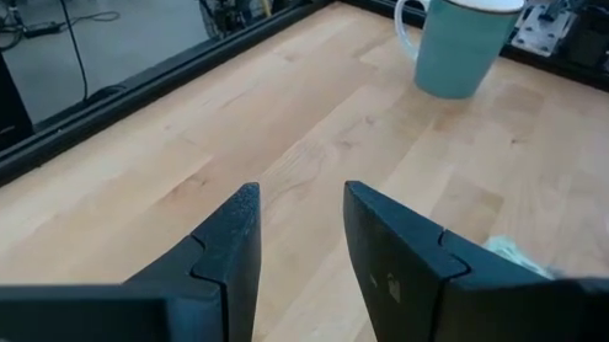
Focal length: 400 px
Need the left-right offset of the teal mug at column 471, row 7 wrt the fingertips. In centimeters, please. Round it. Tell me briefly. 20 centimetres to the right.
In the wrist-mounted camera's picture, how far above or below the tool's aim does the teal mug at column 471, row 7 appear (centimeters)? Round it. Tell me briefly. Roughly 3 centimetres up.
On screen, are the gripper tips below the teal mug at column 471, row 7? Yes.
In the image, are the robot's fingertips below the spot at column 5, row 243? No.
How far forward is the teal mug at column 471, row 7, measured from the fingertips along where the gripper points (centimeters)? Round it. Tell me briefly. Roughly 33 centimetres.
